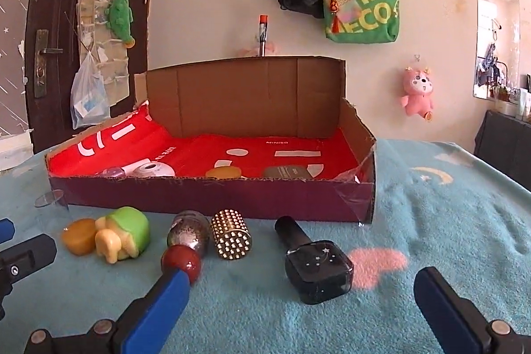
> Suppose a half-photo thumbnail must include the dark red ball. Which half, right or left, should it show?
Left
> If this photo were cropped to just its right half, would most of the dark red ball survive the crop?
No
